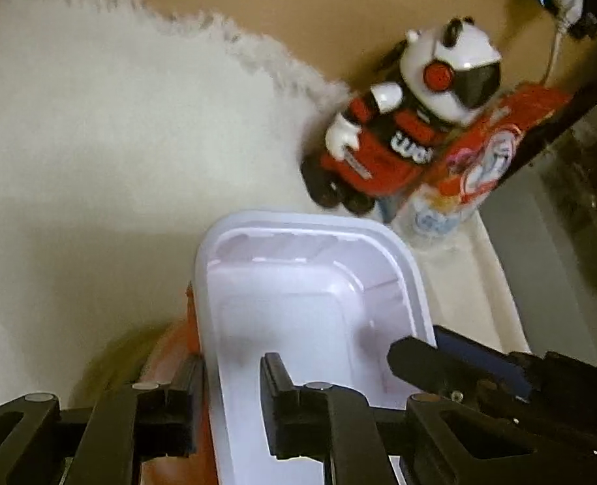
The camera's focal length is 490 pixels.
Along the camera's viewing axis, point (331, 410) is 9.3 cm out.
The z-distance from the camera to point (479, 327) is 57.4 cm.
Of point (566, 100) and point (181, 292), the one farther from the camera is point (566, 100).
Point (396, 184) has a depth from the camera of 48.1 cm.
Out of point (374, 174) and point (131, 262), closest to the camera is point (131, 262).
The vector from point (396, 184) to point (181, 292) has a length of 23.8 cm.
